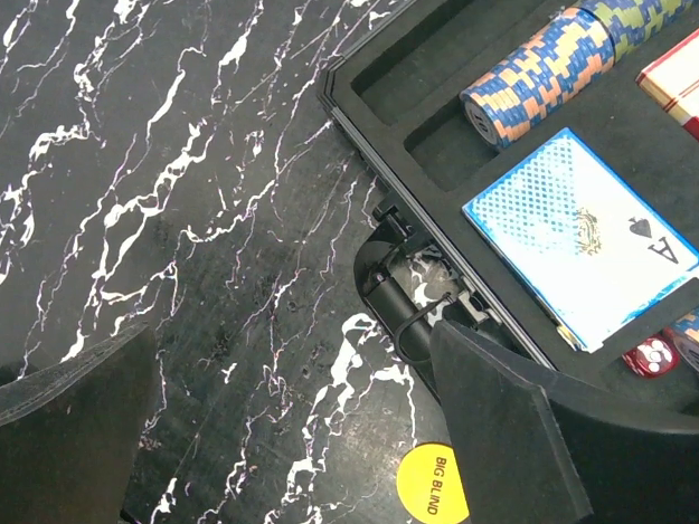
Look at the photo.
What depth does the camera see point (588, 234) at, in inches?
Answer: 9.6
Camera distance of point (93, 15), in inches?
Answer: 16.0
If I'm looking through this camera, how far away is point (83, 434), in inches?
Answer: 3.7
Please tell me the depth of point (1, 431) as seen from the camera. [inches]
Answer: 2.6
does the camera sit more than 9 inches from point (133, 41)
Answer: Yep.
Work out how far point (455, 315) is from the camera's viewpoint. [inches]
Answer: 11.0
